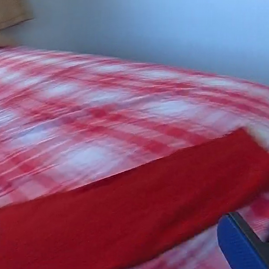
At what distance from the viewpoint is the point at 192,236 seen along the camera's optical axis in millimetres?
245

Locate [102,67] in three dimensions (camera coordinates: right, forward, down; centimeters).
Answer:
(-9.0, 75.5, -19.5)

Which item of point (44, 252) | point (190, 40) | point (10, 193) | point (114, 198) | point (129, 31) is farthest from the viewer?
point (129, 31)

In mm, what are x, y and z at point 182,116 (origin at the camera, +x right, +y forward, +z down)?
(79, 434, -29)

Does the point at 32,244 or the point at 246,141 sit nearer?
the point at 32,244

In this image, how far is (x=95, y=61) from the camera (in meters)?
0.824

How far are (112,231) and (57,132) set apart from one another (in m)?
0.253

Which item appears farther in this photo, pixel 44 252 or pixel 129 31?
pixel 129 31

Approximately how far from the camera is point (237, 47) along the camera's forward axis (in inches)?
48.38

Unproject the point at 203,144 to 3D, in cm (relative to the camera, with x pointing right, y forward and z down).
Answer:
(9.5, 35.6, 1.3)

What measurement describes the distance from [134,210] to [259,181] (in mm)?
149

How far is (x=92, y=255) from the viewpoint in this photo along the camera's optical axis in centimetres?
23.5

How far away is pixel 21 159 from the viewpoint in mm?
405

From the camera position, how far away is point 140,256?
23.2cm

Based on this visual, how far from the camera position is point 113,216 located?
0.273 metres

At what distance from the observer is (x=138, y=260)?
9.00 inches

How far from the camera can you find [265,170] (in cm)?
29.7

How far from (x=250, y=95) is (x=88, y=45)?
6.085 feet

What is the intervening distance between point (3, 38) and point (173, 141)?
5.749 ft

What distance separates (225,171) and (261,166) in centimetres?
5.0

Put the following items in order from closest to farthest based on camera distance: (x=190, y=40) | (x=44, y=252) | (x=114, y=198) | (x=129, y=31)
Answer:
(x=44, y=252) → (x=114, y=198) → (x=190, y=40) → (x=129, y=31)

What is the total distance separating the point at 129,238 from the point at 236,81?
0.451 m

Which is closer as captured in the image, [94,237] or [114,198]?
[94,237]
